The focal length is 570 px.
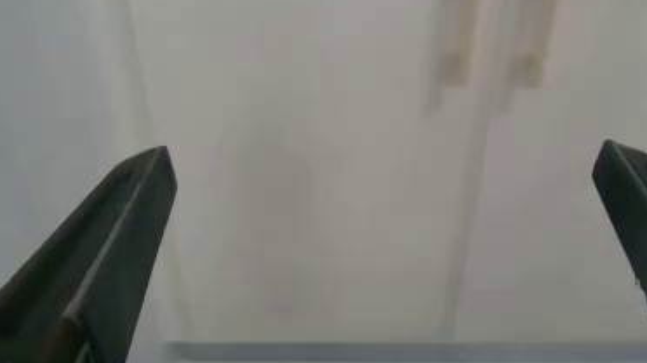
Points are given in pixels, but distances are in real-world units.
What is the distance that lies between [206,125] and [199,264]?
0.22 metres

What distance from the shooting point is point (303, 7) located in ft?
1.95

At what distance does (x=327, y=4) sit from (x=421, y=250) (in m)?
0.37

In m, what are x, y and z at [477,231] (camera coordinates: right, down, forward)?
(0.209, 0.069, 0.767)

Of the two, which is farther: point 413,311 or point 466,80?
point 413,311

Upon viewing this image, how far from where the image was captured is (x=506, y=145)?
690 mm

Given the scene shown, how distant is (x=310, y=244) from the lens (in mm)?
775

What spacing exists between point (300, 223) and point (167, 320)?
0.904ft

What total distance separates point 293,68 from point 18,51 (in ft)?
0.88

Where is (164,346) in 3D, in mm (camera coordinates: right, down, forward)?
(-247, 255, 874)

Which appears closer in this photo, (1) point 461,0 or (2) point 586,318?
(1) point 461,0

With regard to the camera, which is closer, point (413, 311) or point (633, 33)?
point (633, 33)

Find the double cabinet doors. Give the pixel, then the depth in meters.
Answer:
[489,129], 0.677 meters

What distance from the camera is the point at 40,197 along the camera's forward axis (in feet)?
1.76

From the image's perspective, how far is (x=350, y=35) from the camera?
0.61 m

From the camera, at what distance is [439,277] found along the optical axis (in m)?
0.81

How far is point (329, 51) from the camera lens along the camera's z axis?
62.2 centimetres

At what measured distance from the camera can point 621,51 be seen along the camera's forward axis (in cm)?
62.3
